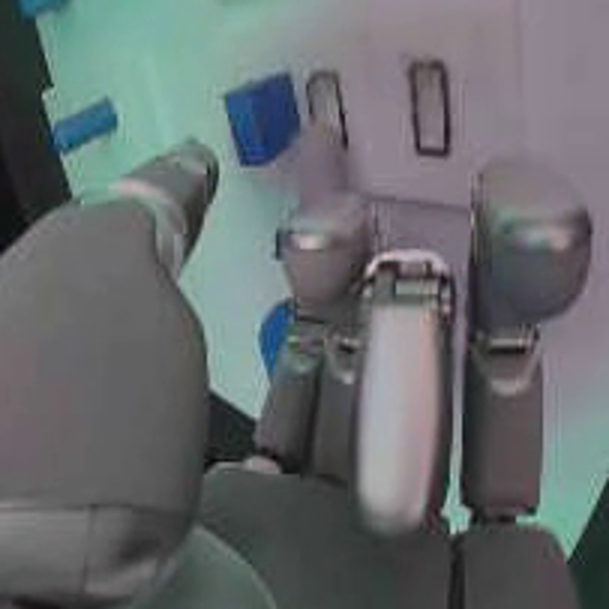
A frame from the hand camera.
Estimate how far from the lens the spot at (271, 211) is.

Depth: 0.180m.

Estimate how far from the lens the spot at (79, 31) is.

Depth: 0.204m.

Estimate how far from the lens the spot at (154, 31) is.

Depth: 0.166m.

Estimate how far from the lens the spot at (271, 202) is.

Depth: 0.178m.

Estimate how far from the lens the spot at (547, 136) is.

Depth: 0.101m.

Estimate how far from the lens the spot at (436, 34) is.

Depth: 0.102m.

